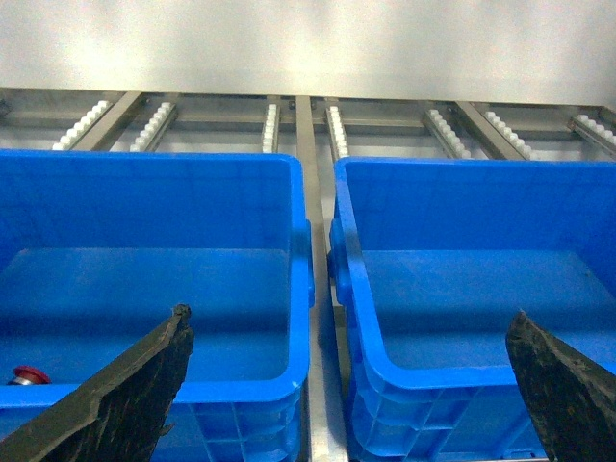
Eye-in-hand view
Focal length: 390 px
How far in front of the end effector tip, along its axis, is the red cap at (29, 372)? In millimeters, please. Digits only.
196
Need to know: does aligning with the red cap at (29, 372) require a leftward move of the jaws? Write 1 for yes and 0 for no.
1
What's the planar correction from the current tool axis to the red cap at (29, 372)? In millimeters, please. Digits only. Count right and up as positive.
-307, -251
